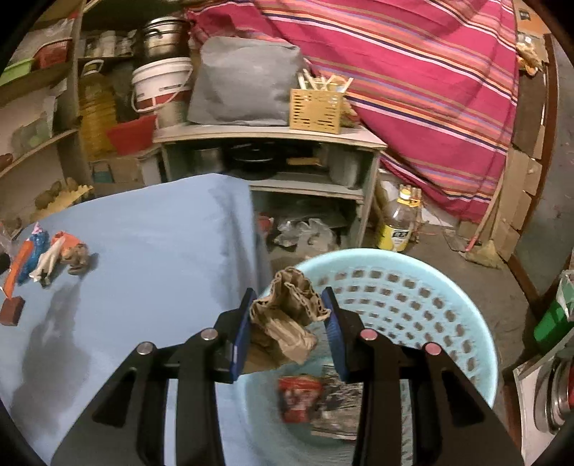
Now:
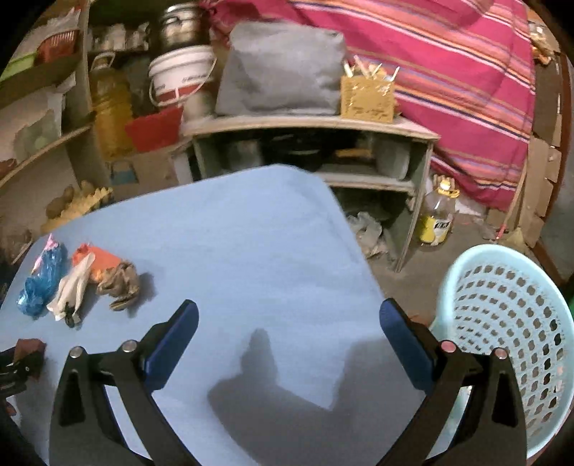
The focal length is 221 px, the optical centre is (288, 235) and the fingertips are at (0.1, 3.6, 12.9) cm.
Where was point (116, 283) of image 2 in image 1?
[73, 256]
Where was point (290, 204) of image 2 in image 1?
[201, 209]
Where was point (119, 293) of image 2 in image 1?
[75, 264]
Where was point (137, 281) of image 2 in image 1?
[86, 256]
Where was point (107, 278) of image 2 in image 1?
[67, 252]
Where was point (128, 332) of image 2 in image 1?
[76, 289]
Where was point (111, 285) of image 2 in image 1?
[69, 257]
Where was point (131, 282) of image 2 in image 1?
[81, 256]
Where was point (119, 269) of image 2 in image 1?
[76, 247]
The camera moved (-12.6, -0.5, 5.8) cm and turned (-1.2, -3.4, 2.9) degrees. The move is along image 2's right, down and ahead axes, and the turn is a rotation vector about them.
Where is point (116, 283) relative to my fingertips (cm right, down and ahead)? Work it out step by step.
In image 1: (73, 256)
Lens distortion: too large to triangulate
Depth ≈ 15.9 cm
Right of the camera ≈ -16.2 cm
Down from the camera ≈ 4.5 cm
From the fingertips = (right, down, depth) - fingertips = (-16.2, 4.5, 15.9) - (0.1, 3.6, 12.9) = (-16.3, 0.9, 3.0) cm
Between the fingers? no
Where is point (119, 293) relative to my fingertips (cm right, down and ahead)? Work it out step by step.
In image 1: (75, 264)
Lens distortion: too large to triangulate
Depth ≈ 16.1 cm
Right of the camera ≈ -16.2 cm
Down from the camera ≈ 5.6 cm
From the fingertips = (right, down, depth) - fingertips = (-16.2, 5.6, 16.1) - (0.1, 3.6, 12.9) = (-16.3, 2.0, 3.2) cm
Between the fingers? no
